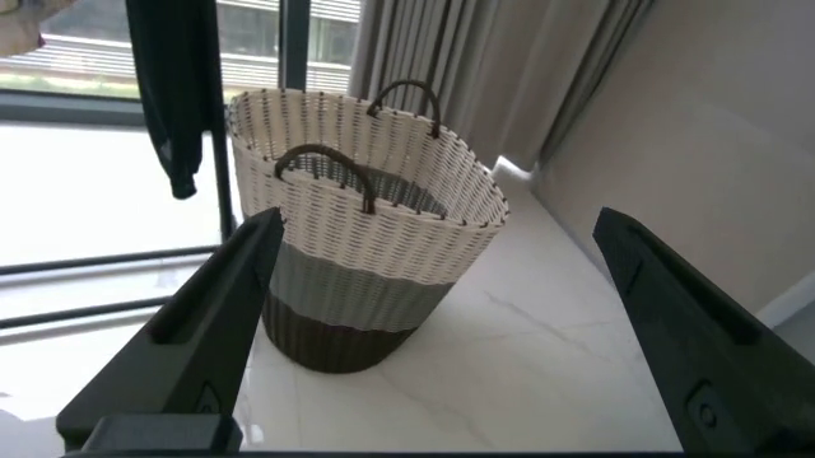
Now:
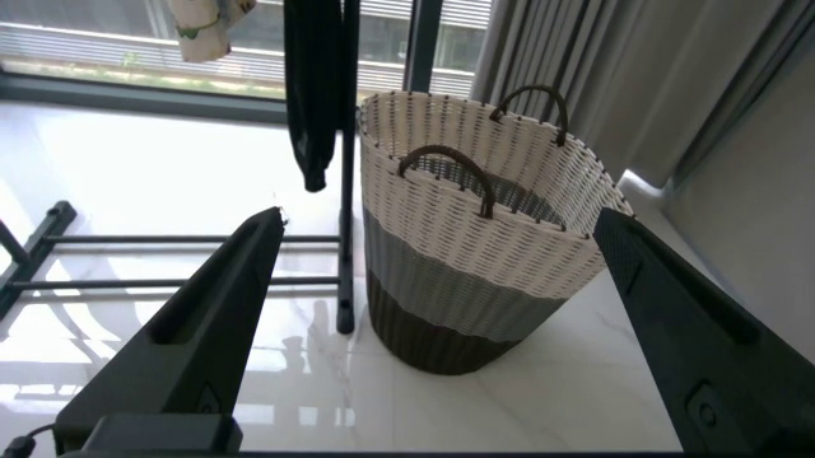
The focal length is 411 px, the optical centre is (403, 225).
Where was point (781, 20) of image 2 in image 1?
[606, 23]
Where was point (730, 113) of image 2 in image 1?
[577, 102]
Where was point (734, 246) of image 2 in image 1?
[589, 217]
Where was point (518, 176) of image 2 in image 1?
[400, 169]
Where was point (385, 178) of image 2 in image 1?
[262, 181]
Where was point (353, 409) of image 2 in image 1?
[257, 424]
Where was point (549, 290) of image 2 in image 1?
[437, 277]
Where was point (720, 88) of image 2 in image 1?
[568, 80]
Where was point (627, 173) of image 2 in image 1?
[500, 159]
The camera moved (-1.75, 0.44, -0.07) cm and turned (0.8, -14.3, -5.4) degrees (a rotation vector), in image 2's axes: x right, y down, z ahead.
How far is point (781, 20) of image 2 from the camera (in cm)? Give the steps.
In image 1: (606, 23)
Lens distortion: small
Without the rotation = (606, 23) rotated by (-0.8, 14.3, 5.4) degrees = (776, 22)
Parallax in x = 776 − 781 = -5 px, too small to triangulate
Depth by eye ≈ 110.0 cm
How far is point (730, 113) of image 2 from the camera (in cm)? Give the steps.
In image 1: (577, 102)
Lens distortion: small
Without the rotation = (577, 102) rotated by (-0.8, 14.3, 5.4) degrees = (727, 114)
Parallax in x = 727 − 730 = -3 px, too small to triangulate
Depth by eye ≈ 121.7 cm
